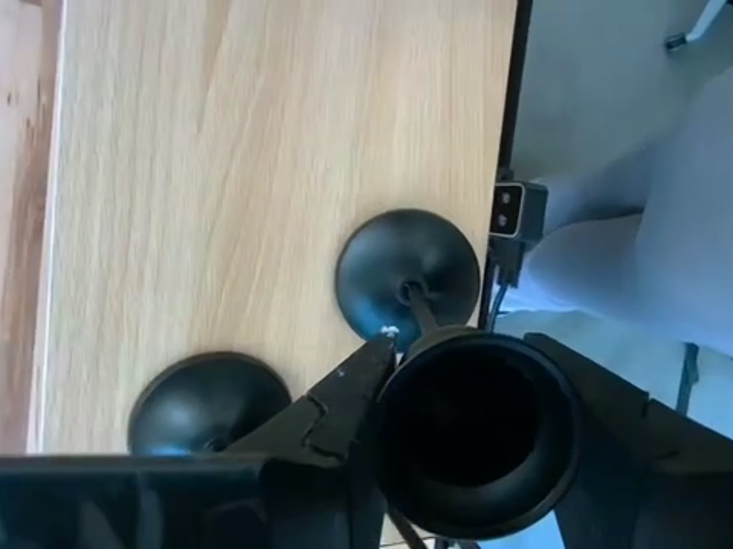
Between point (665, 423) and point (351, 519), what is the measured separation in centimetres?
4.4

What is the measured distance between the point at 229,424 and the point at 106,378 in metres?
0.054

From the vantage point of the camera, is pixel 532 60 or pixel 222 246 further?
pixel 532 60

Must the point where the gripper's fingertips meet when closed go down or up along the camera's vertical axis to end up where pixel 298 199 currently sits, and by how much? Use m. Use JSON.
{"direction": "up", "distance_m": 0.055}

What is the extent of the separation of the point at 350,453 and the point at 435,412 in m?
0.024

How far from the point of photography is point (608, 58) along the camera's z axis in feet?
4.908

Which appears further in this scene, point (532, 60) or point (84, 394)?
point (532, 60)

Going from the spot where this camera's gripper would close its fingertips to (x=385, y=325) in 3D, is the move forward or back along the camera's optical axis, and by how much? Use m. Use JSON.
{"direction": "forward", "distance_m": 0.126}

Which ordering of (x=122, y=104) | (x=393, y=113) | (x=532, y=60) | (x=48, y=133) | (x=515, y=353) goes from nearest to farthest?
(x=515, y=353)
(x=122, y=104)
(x=393, y=113)
(x=48, y=133)
(x=532, y=60)

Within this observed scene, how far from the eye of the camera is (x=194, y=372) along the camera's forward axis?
21.6 centimetres

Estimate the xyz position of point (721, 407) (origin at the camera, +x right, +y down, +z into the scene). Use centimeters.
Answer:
(127.5, 48.1, 164.3)

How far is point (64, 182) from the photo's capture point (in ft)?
0.656

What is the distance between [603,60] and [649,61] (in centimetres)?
20.4

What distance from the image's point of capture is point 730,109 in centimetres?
54.9

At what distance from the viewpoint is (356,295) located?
23.4 centimetres

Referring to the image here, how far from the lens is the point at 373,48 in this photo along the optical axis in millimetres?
234

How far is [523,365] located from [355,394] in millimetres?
27

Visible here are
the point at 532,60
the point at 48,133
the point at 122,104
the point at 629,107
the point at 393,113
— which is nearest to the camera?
the point at 122,104

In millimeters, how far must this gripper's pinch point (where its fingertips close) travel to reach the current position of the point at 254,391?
138

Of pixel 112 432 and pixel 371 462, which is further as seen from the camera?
pixel 112 432

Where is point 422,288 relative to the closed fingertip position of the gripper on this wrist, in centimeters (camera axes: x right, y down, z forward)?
(0.6, -1.3, 12.3)

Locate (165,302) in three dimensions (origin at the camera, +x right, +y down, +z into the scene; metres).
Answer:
(-0.084, 0.012, 0.217)

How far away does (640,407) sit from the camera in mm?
67

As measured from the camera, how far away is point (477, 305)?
26.8 centimetres

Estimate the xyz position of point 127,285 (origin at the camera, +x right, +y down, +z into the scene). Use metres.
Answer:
(-0.097, 0.005, 0.212)

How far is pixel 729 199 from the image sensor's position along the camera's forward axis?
0.513 metres

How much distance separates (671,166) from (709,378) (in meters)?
1.361
